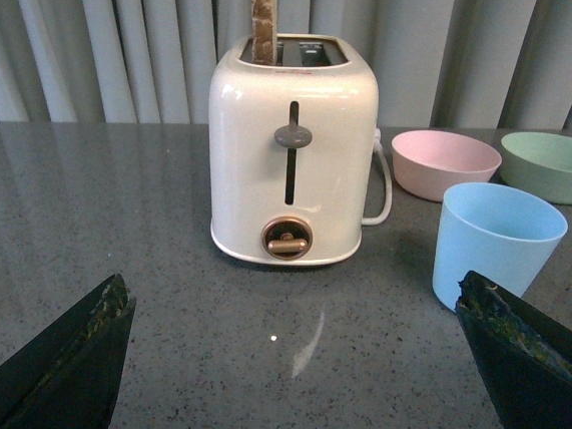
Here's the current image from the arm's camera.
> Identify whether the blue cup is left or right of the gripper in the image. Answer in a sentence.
For alignment with the blue cup, the direction of travel is right.
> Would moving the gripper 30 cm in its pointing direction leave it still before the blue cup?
No
